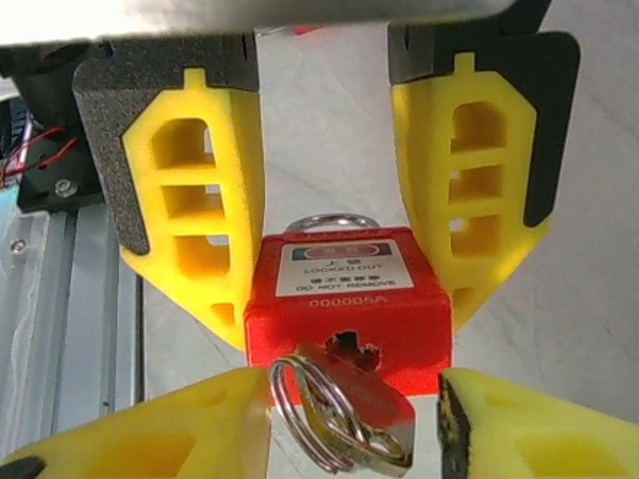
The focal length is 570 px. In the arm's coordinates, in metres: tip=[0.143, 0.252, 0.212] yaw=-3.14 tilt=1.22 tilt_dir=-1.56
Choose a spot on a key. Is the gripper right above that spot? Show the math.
Key: pixel (367, 414)
Where the gripper would land: (354, 405)
Gap right in the picture ≈ 0.002 m
Gap up in the picture ≈ 0.000 m
Picture right, in the arm's axes = (cos(yaw), sin(yaw)) = (cos(-3.14), sin(-3.14)) = (-1.000, -0.002)
Picture up, in the arm's axes = (-sin(yaw), cos(yaw)) = (0.002, -1.000)
Move = gap right × picture right + gap up × picture up = 0.002 × (-1.000, -0.002) + 0.000 × (0.002, -1.000) = (-0.002, 0.000) m
Target = tip + move = (0.143, 0.252) + (-0.002, 0.000) = (0.141, 0.252) m
Length of the move = √((-0.002)² + 0.000²) = 0.002 m
Lined up (within 0.02 m)? 0.002 < 0.02, so yes
